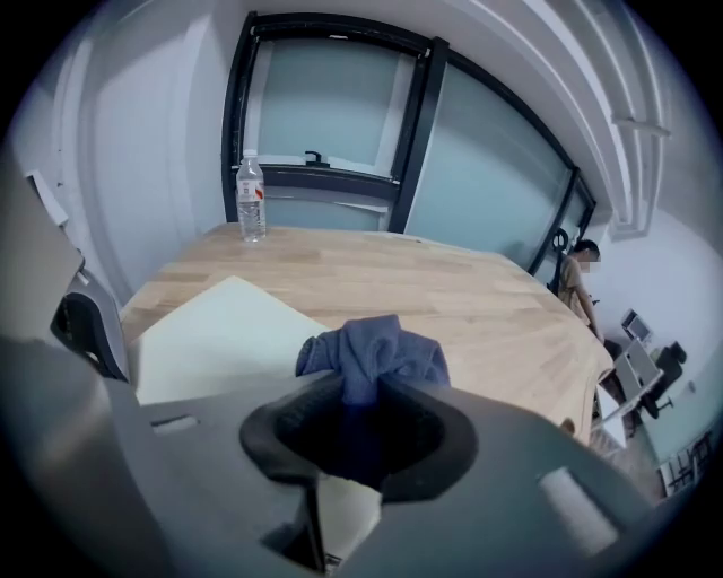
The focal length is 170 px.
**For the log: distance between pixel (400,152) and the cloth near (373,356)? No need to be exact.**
978 millimetres

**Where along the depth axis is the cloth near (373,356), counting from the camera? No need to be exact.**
103 millimetres

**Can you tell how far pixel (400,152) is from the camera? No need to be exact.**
727 millimetres

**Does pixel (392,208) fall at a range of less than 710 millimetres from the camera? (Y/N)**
N

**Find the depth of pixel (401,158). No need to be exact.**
737 millimetres

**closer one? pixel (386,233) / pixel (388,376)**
Pixel (388,376)

